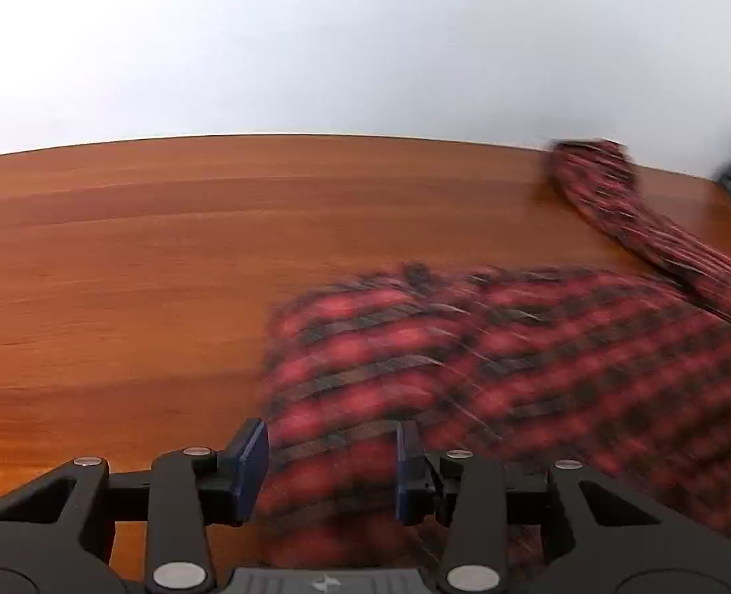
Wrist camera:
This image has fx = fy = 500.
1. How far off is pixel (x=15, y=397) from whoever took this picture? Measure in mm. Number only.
319
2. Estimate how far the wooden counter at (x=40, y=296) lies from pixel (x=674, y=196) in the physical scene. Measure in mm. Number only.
1013
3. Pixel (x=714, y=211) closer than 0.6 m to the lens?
Nope.
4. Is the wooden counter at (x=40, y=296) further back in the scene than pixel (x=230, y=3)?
Nope.
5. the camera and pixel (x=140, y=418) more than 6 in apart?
Yep.
